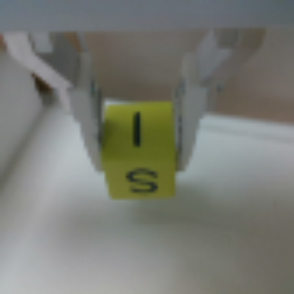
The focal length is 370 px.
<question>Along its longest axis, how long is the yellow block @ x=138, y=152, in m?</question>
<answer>Around 0.055 m, longest side.</answer>
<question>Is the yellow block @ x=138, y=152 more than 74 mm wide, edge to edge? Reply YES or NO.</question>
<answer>NO</answer>
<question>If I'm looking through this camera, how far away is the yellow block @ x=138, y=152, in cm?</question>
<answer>Roughly 18.9 cm.</answer>
